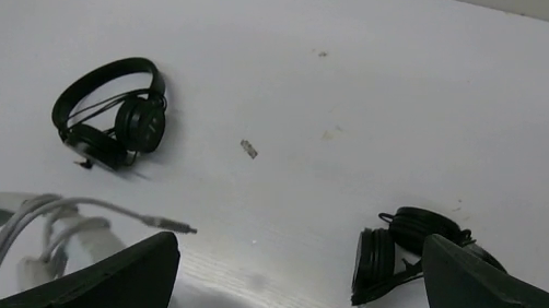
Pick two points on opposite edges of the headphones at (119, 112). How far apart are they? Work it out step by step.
Actual size ≈ 13.6 cm
Endpoints: (67, 145), (164, 85)
Apparent size = √((164 - 67)² + (145 - 85)²) = 114 px
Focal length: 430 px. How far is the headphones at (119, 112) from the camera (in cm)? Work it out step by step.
Distance = focal length · actual size / apparent size = 430 · 13.6 / 114 = 51.3 cm
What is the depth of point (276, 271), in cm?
47.5
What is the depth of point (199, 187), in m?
0.527
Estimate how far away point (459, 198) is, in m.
0.482
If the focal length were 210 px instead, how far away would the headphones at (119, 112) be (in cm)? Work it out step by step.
Distance = focal length · actual size / apparent size = 210 · 13.6 / 114 = 25.1 cm
